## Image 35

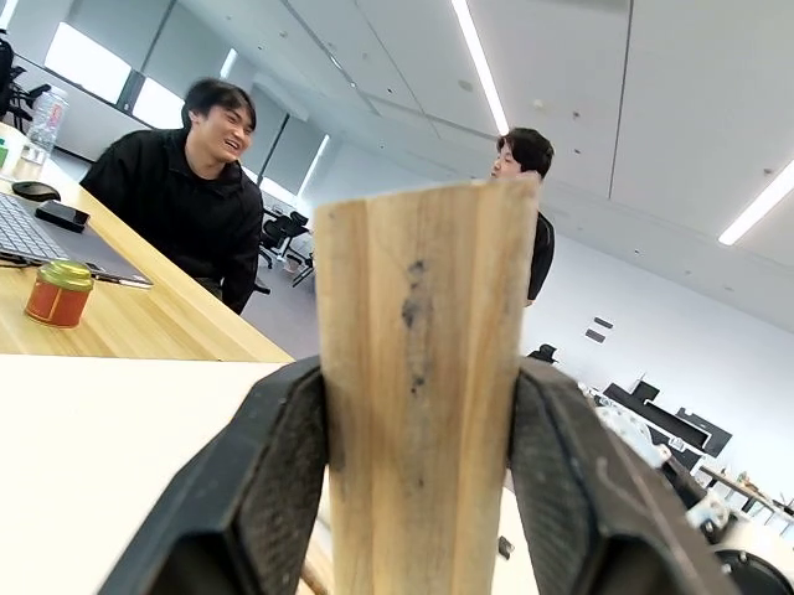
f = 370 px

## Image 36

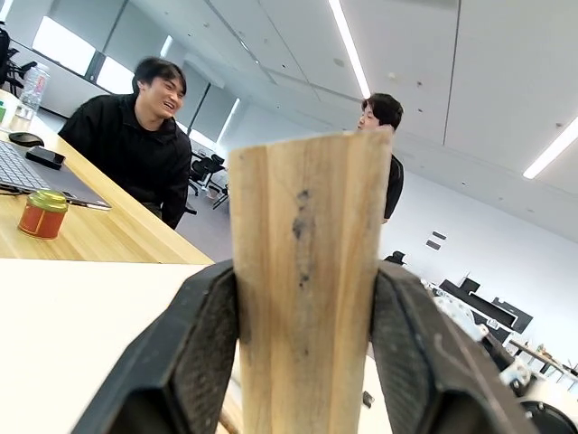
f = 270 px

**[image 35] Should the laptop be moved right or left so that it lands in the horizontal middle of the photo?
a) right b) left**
a

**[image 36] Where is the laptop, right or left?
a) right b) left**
b

